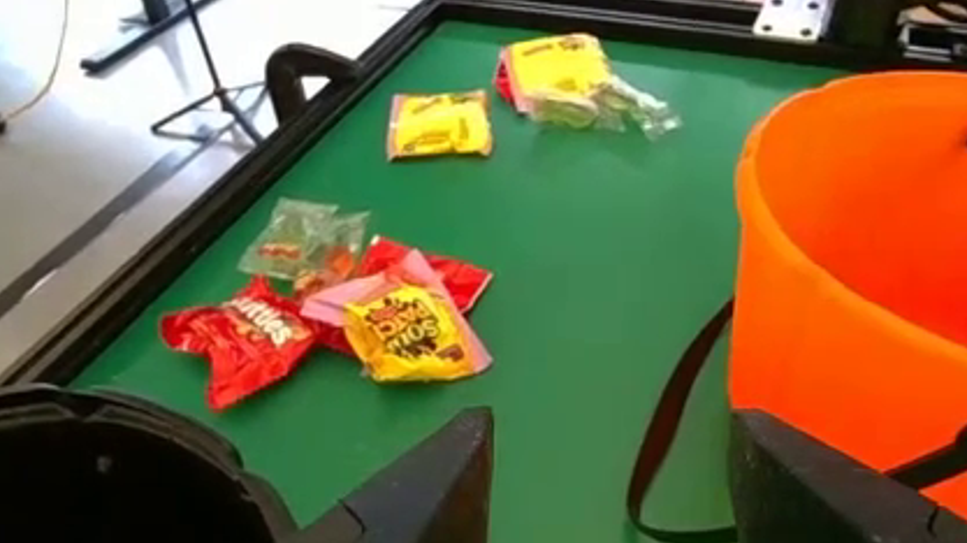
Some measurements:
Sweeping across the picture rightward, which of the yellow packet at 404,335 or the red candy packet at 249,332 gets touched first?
the red candy packet
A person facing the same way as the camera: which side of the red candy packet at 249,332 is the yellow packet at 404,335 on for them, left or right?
right
